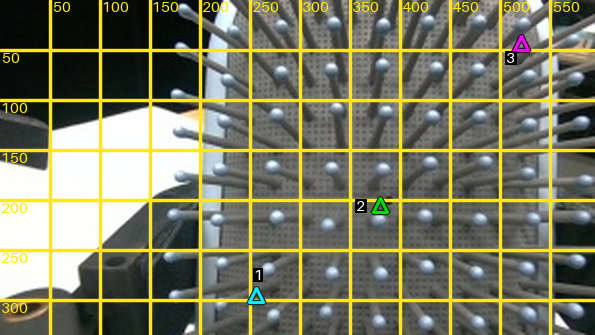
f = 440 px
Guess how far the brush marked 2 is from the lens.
Roughly 0.080 meters.
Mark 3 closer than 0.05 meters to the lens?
no
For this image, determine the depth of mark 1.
Somewhere near 0.082 meters.
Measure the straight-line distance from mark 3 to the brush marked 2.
I get 0.042 meters.
